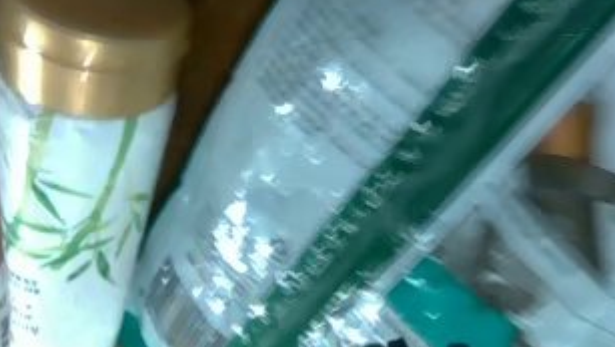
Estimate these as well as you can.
**What's the z-distance of the surface at (159, 33) from the camera?**
Roughly 7.0 inches from the viewpoint.

**What's the distance to the surface at (129, 51) from the camera position?**
It's roughly 6.8 inches from the lens.

**Of the surface at (351, 335) and the surface at (331, 15), which lies nearer to the camera?**
The surface at (331, 15) is closer.

**Is the surface at (123, 61) nearer than 14 inches to the camera or not? Answer yes or no.**
Yes

**Give me the direct distance from the surface at (159, 33) to the surface at (351, 335).**
3.8 inches or so.

**What depth does the camera see the surface at (113, 135) at?**
7.4 inches or so.

